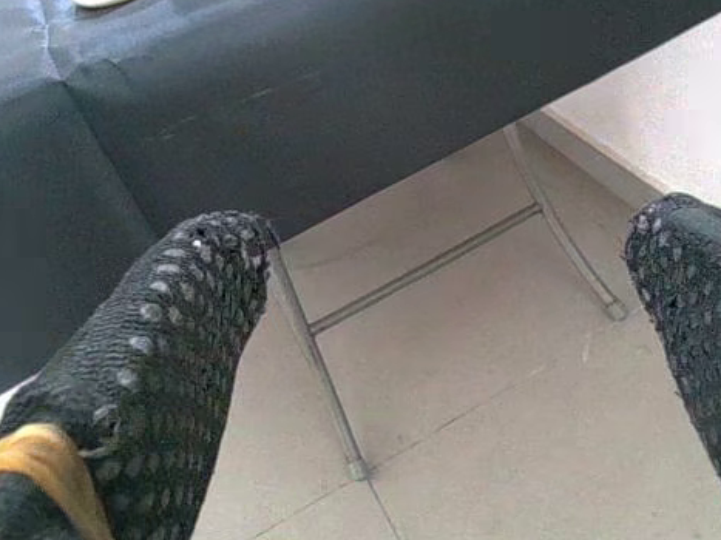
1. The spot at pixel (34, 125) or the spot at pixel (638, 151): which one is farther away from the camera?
the spot at pixel (638, 151)
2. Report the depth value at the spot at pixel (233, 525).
86.2 centimeters
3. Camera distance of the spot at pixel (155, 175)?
27.7 centimeters
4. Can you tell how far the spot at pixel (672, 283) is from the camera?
8.7 centimeters
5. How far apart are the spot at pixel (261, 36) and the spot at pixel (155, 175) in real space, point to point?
7.8 centimeters
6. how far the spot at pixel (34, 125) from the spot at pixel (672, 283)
24.7 centimeters
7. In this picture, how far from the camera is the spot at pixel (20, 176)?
25.4 centimeters
